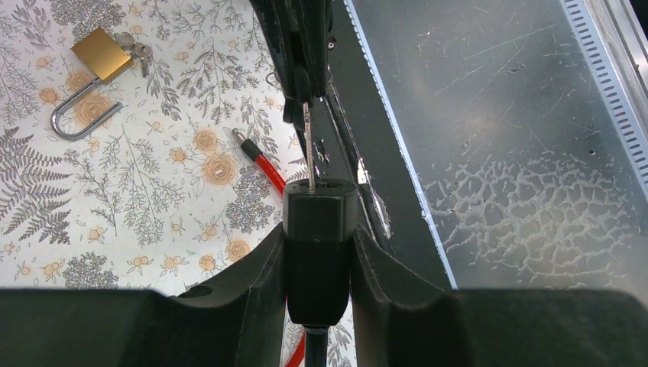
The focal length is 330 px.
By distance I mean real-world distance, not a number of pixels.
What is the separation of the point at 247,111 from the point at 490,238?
0.37 metres

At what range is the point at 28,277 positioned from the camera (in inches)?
14.60

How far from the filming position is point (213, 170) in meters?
0.41

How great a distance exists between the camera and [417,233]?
1.422 feet

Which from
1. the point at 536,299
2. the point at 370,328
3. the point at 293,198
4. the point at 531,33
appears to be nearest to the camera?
the point at 536,299

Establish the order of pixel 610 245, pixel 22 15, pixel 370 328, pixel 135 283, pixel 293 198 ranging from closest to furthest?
pixel 370 328
pixel 293 198
pixel 135 283
pixel 22 15
pixel 610 245

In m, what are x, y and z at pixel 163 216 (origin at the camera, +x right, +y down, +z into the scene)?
(-0.198, 0.036, 0.399)

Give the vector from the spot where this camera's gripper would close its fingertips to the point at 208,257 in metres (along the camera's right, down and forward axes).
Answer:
(-0.141, 0.067, 0.250)

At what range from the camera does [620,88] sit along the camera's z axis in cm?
51.2

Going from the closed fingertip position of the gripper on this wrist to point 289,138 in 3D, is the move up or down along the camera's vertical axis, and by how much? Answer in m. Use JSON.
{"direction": "up", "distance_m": 0.082}

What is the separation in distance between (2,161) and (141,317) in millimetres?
508

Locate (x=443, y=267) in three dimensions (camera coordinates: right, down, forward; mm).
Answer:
(155, 107, 431)

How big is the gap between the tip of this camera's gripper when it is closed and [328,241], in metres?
0.04

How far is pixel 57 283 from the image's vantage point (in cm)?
37.4

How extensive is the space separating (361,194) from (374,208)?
2.5 centimetres

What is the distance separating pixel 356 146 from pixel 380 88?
93mm

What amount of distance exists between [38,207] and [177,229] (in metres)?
0.16

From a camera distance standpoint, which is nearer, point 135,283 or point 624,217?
point 135,283

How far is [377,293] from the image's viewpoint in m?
0.07

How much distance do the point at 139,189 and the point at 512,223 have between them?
493 mm

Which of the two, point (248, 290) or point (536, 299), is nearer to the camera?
point (536, 299)

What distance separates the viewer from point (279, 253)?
4.20 inches

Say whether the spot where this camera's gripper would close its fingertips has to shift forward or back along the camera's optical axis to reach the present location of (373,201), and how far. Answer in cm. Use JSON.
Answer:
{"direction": "forward", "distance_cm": 28.5}

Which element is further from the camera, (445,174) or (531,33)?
(531,33)

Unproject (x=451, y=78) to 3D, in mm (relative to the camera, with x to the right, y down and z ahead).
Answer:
(183, -157, 474)

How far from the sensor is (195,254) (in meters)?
0.40

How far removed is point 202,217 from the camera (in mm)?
405
